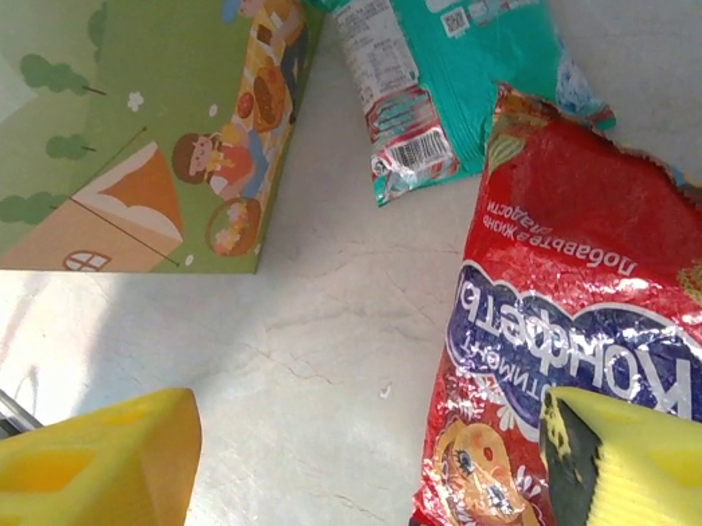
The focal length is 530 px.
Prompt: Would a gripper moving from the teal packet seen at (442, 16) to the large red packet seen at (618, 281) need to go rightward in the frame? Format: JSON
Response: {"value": "yes"}

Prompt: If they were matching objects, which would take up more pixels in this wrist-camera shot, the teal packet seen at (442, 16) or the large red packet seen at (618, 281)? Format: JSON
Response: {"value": "the large red packet"}

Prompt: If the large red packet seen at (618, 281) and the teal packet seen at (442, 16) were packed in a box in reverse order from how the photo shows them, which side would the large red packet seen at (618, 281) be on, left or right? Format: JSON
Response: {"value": "left"}

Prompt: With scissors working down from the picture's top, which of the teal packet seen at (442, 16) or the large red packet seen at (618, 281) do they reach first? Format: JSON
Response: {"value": "the teal packet"}

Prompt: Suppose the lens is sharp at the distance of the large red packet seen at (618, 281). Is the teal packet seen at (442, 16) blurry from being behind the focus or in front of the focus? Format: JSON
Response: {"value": "behind the focus"}

